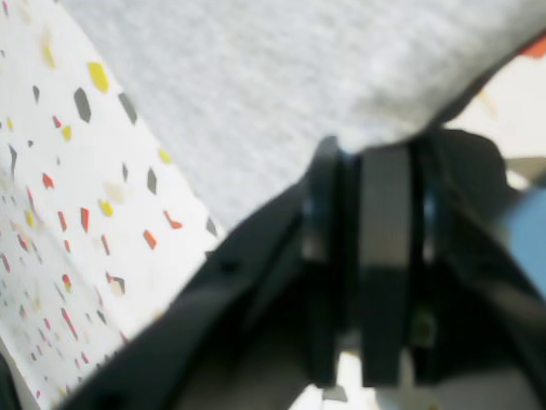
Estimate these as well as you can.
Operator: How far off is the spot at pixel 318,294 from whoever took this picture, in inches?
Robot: 3.5
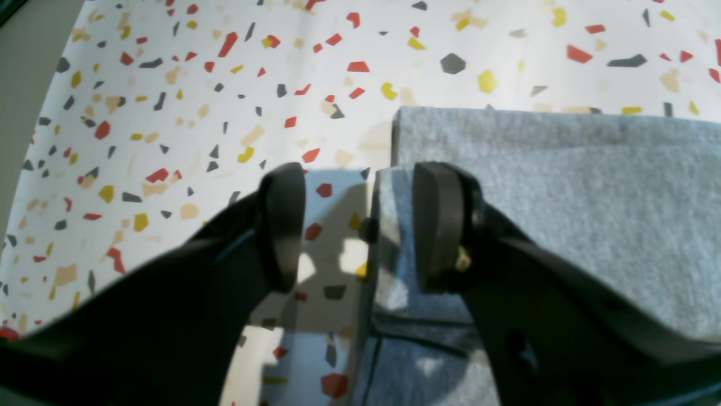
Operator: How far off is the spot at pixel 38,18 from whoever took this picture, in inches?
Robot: 10.5
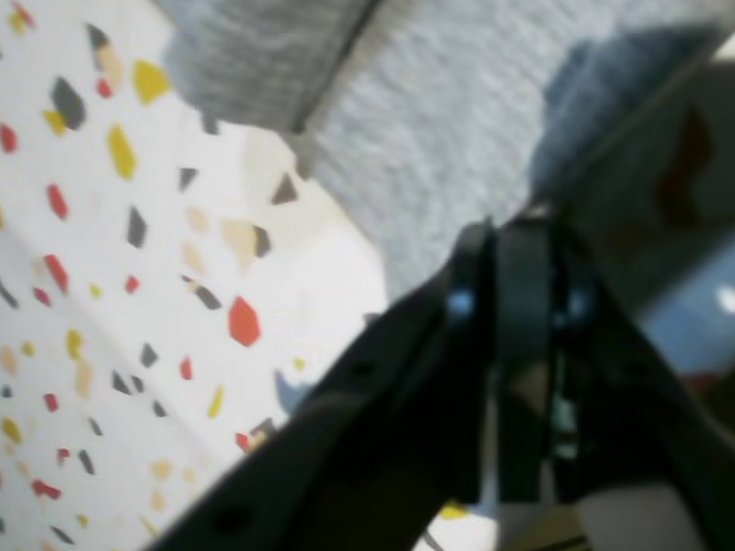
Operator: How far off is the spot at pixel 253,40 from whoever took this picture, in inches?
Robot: 5.5
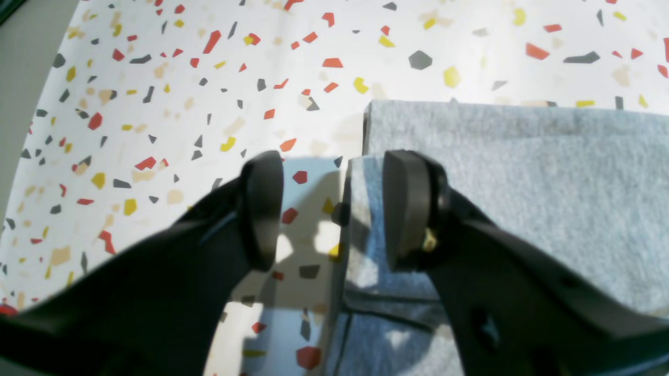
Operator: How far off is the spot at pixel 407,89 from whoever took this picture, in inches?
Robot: 6.9
